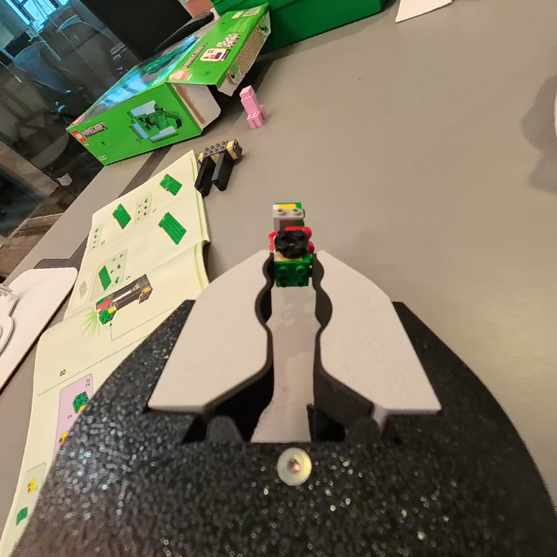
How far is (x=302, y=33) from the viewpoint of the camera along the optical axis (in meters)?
0.447

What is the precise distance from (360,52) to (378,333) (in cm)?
40.8

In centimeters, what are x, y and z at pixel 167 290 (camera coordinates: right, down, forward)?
(-8.9, 0.9, 22.9)

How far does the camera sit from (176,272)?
23.4 centimetres

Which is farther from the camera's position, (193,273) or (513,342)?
(193,273)

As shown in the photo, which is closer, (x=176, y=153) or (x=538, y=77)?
(x=538, y=77)

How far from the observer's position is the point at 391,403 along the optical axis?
0.063m

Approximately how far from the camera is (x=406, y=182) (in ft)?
0.649

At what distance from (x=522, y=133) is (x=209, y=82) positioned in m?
0.334

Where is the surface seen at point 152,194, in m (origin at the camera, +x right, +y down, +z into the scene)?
(-0.166, -0.112, 0.374)

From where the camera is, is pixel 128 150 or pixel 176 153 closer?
pixel 176 153

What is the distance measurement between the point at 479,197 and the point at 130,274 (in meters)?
0.307

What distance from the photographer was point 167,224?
0.312 m

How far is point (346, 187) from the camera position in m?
0.224

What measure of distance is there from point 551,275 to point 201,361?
0.163 m

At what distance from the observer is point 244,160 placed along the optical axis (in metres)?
0.321

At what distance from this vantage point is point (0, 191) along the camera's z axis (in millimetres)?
3194

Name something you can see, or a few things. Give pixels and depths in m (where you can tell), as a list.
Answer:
- open instruction booklet (146, 236): 0.319 m
- grey counter (425, 229): 0.171 m
- green box (146, 111): 0.407 m
- black-and-grey build (216, 164)
